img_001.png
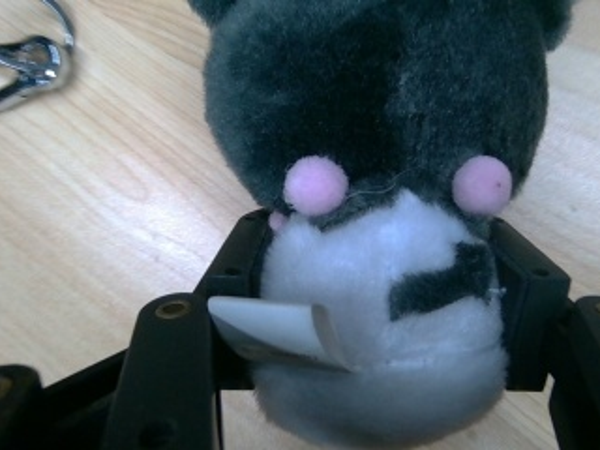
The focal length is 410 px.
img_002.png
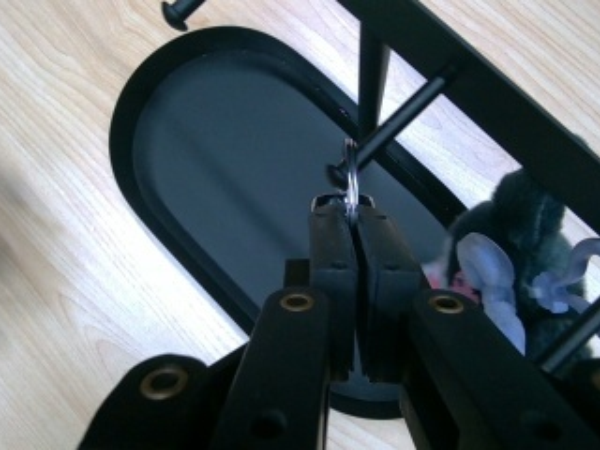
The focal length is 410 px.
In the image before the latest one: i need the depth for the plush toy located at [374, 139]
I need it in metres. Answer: 0.062 metres.
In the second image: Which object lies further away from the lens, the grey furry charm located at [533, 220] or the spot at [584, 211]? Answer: The grey furry charm located at [533, 220].
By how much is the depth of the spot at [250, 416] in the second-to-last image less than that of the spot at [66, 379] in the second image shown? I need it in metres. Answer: 0.161 metres.
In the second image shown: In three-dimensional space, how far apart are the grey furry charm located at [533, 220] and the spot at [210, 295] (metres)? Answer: 0.218 metres.
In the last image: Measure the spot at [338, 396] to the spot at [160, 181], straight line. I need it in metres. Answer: 0.198 metres.
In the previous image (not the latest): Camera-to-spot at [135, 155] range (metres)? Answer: 0.152 metres.
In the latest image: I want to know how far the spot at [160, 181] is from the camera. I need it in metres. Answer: 0.304 metres.
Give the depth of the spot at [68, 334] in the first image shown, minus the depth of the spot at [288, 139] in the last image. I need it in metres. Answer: -0.139 metres.
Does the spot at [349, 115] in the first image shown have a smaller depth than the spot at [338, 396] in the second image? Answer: Yes.
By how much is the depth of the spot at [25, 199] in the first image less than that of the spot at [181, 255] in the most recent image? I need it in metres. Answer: 0.136 metres.
